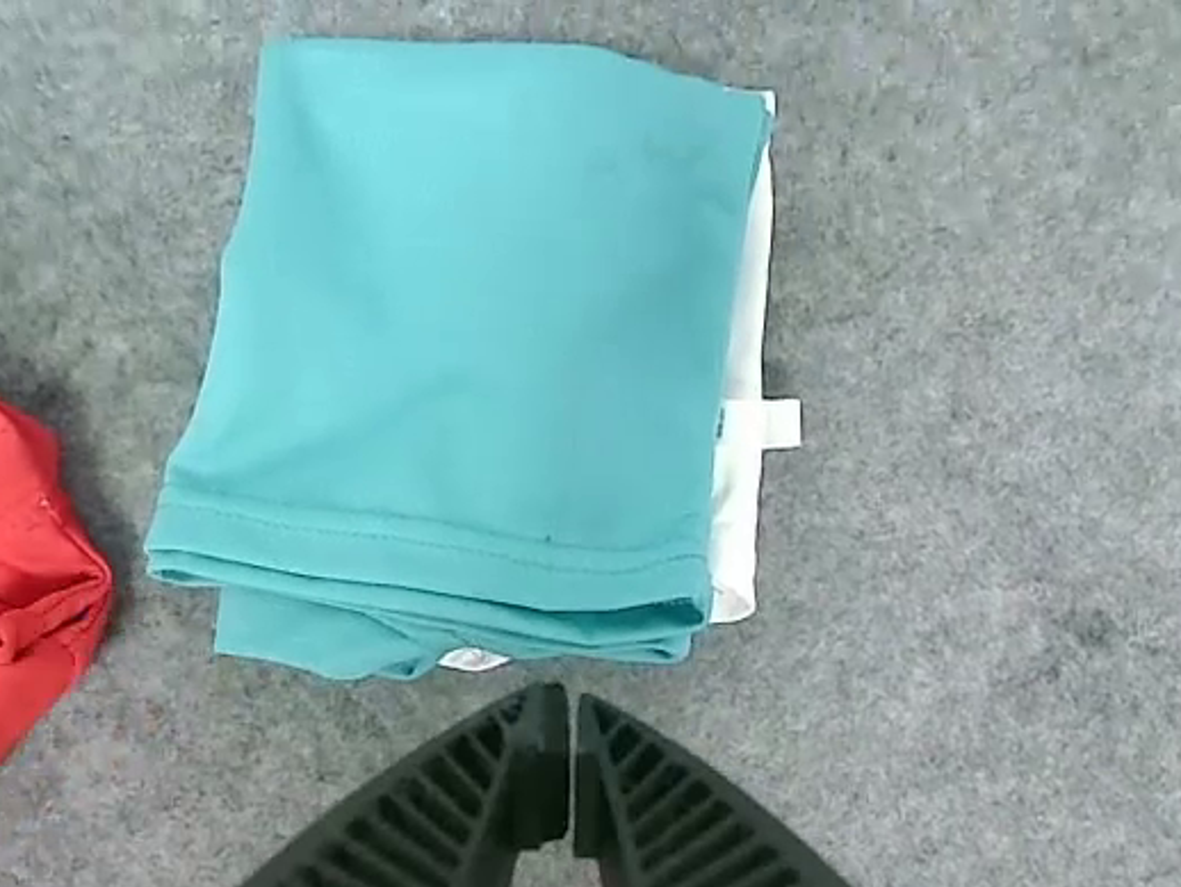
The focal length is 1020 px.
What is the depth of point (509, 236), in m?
0.28
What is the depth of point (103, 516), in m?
0.29
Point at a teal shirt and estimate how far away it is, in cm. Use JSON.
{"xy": [484, 343], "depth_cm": 27.5}
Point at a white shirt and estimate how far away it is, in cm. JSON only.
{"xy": [753, 343], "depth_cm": 29.3}
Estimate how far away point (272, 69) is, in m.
0.28
